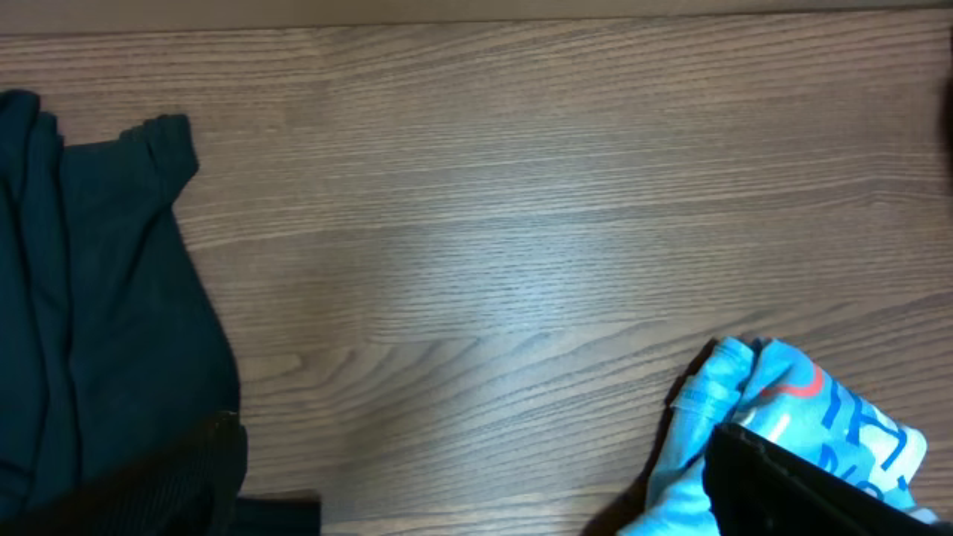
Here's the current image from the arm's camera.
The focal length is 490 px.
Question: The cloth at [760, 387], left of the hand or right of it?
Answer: right

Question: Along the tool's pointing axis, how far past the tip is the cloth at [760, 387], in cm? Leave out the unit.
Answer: 20.9

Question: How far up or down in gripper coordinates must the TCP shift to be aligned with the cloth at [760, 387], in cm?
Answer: down 16.2

